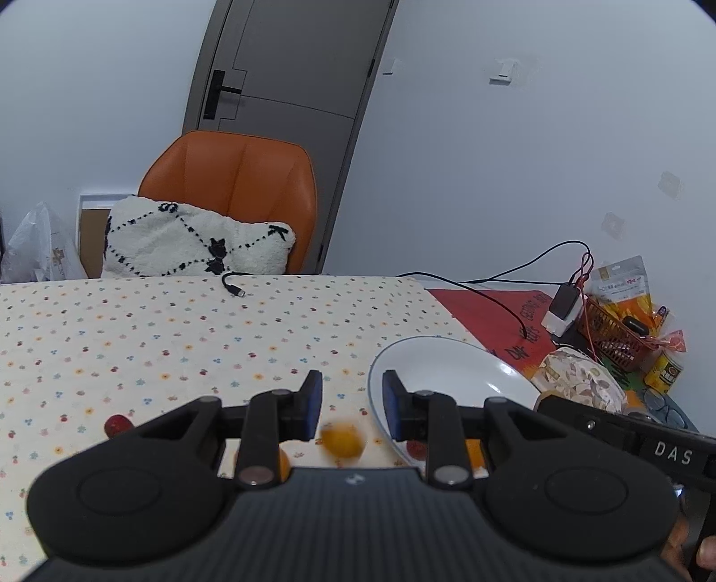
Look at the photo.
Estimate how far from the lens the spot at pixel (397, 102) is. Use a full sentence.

From the viewpoint of this photo, the spot at pixel (397, 102) is 136.6 centimetres away.

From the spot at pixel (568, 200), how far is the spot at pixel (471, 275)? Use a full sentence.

Measured in 3D, the distance from the spot at pixel (568, 200) to the spot at pixel (471, 275) is 43.2 centimetres.

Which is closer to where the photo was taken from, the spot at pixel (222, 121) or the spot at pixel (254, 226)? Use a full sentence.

Looking at the spot at pixel (222, 121) and the spot at pixel (254, 226), the camera sits closer to the spot at pixel (254, 226).

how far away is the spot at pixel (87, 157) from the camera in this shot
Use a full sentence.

The spot at pixel (87, 157) has a depth from the camera of 106.0 centimetres.

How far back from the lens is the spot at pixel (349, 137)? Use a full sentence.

The z-distance from the camera to the spot at pixel (349, 137) is 166.2 centimetres.

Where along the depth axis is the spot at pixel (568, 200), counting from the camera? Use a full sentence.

The spot at pixel (568, 200) has a depth from the camera of 76.5 centimetres.

